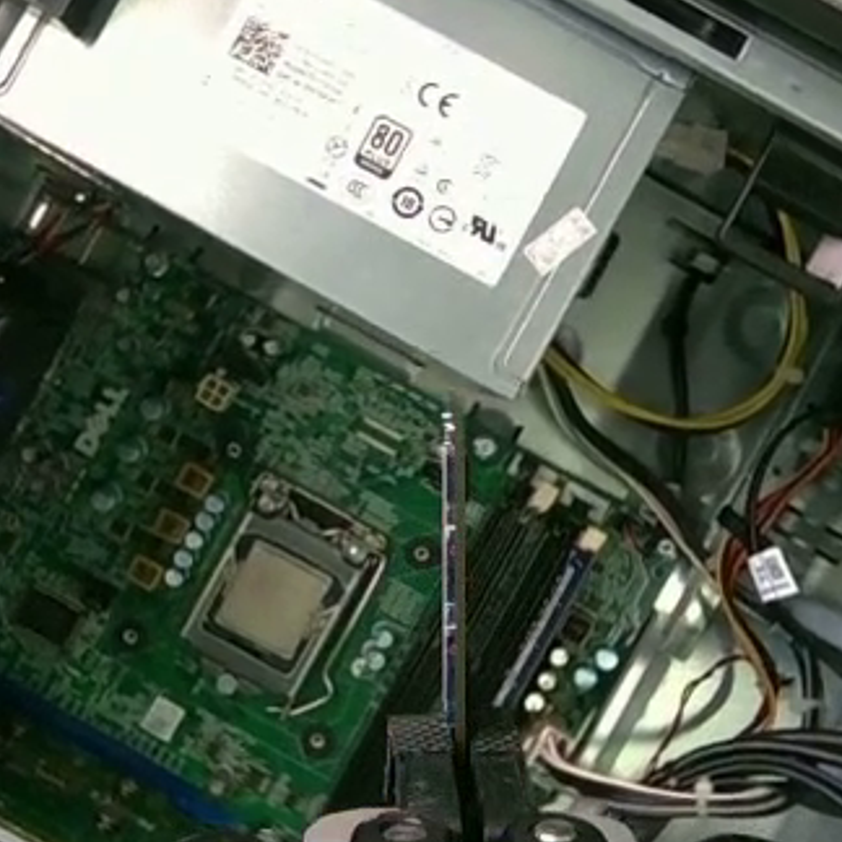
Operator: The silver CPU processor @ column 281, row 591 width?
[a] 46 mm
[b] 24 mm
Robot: a
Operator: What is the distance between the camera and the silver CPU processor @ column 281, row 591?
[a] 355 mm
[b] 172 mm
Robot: a
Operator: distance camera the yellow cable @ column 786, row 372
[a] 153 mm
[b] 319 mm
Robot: b
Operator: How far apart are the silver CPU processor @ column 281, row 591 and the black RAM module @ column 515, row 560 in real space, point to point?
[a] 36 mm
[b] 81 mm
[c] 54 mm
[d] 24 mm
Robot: b
